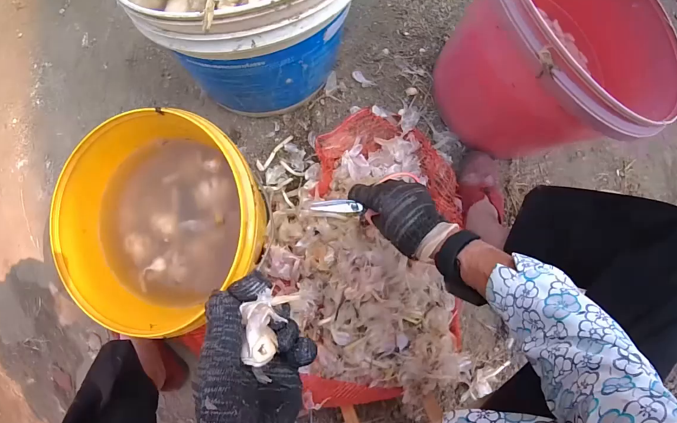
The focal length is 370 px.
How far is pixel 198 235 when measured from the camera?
47.3 cm

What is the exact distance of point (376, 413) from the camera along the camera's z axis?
1.975 ft

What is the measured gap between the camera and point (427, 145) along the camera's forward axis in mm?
632

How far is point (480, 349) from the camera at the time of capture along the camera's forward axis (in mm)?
626

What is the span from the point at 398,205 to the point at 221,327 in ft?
0.875

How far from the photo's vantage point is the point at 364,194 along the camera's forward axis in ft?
1.483

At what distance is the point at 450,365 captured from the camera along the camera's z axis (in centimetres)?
54.4

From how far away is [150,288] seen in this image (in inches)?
18.11

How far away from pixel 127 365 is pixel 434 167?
57.4 centimetres

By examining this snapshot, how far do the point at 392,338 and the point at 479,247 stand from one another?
26.6 cm

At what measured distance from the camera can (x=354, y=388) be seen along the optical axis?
0.534 m

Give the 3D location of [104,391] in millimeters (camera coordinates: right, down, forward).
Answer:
(-277, 199, 323)

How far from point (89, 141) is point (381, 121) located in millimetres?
464

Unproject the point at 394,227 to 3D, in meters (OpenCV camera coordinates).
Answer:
(0.067, 0.019, 0.433)

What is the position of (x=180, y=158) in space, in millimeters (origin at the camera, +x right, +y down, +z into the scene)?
(-215, -79, 467)

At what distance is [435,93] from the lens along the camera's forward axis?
634 millimetres
